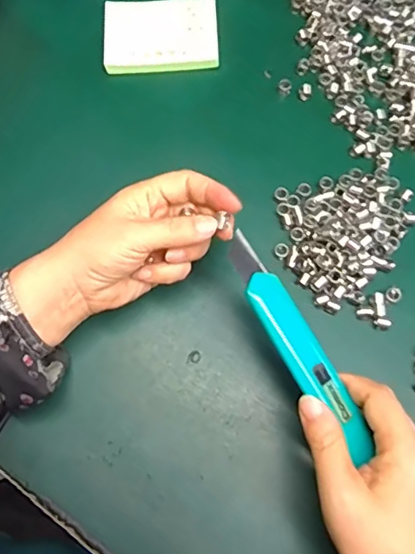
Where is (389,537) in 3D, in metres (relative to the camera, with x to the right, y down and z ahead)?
(0.089, 0.128, 0.257)

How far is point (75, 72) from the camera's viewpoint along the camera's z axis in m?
0.447

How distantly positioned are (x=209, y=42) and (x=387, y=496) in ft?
1.220

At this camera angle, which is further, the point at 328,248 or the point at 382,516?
the point at 328,248

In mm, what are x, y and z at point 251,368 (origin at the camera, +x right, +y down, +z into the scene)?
(31, 64, 361)

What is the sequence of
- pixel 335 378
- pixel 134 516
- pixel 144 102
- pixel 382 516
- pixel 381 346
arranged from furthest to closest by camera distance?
pixel 144 102 > pixel 381 346 > pixel 134 516 > pixel 335 378 > pixel 382 516

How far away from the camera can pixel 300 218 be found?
0.389 m

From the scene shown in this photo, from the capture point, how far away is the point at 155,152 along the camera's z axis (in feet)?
1.455

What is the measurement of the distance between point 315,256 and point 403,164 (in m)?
0.111

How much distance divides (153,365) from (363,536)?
170 mm

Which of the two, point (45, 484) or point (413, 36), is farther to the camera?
point (413, 36)

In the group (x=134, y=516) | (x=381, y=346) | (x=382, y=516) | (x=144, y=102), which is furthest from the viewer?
(x=144, y=102)

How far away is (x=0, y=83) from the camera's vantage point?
44.2cm

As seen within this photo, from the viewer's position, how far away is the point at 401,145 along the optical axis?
16.31 inches

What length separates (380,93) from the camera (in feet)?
1.410

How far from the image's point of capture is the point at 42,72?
44.5cm

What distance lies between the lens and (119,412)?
1.165 feet

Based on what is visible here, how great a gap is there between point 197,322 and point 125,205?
102 millimetres

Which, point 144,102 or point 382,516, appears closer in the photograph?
point 382,516

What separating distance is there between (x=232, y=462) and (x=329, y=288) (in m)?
0.137

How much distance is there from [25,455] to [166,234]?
0.179 meters

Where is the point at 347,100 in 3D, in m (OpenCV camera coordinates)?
(0.114, -0.144, 0.426)

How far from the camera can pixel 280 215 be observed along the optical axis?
0.392 meters
